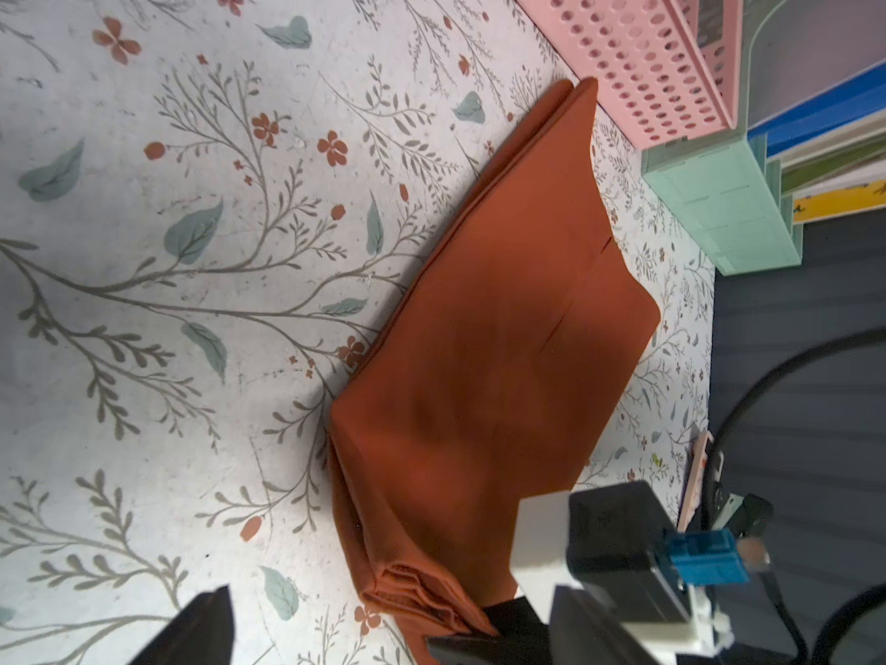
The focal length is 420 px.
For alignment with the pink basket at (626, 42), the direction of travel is right.
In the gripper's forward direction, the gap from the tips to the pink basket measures 337 mm.
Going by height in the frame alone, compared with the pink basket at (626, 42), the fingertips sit lower.
